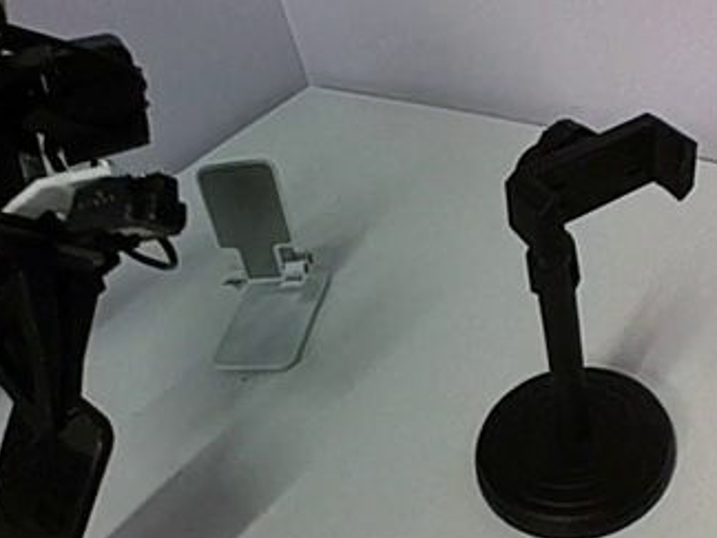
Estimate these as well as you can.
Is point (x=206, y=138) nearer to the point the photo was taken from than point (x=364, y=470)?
no

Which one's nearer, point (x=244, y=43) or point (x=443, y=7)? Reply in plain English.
Pretty sure it's point (x=443, y=7).

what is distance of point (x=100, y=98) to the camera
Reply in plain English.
It's roughly 406 millimetres from the lens.

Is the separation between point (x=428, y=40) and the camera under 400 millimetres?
no

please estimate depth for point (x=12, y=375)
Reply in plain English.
It's 345 millimetres away.

